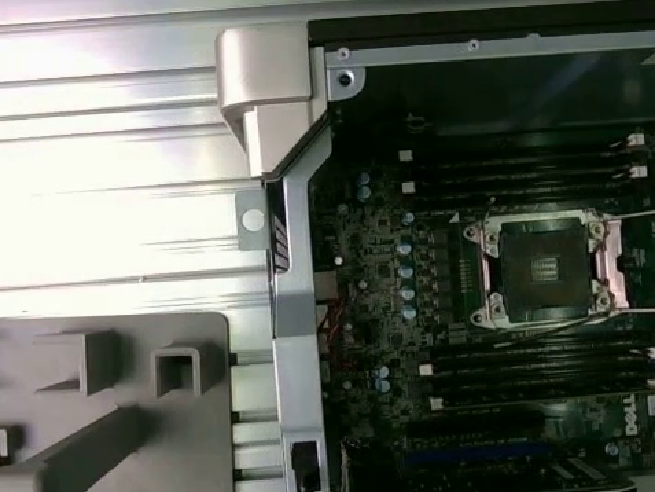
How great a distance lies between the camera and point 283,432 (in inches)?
7.87

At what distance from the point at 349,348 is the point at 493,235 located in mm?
118

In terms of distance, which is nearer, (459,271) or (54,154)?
(459,271)

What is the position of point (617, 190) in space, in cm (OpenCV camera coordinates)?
(19.0, -3.6, 35.5)

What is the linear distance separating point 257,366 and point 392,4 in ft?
0.868

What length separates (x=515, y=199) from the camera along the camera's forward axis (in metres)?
0.356

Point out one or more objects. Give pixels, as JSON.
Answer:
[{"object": "grey holder plate", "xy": [91, 396]}]

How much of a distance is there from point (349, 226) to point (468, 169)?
8.6 cm

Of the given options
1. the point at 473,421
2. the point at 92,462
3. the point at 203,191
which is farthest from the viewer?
the point at 203,191

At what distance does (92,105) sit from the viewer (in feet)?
1.256

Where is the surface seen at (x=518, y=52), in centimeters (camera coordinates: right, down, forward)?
(7.3, -7.4, 21.2)

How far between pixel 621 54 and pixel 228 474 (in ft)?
1.075

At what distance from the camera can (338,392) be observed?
1.135 feet

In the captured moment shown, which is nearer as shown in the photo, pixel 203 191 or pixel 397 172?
pixel 397 172

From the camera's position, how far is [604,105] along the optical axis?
31.9cm

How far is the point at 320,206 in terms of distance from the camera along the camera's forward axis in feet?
1.170

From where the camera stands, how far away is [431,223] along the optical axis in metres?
0.356

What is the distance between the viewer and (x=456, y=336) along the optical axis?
0.350 m
